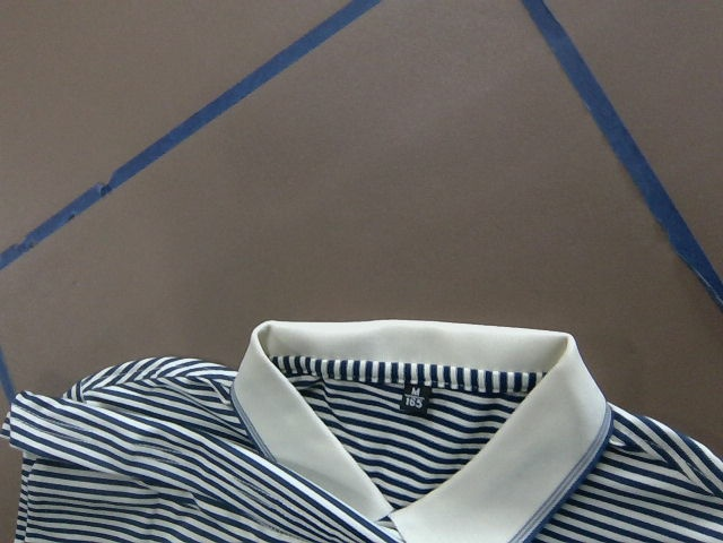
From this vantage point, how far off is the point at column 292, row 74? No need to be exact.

Depth: 12 inches.

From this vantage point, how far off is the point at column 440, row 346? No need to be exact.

Depth: 10 inches.

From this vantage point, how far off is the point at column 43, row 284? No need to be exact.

Depth: 13 inches.

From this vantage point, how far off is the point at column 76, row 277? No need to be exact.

Depth: 13 inches.

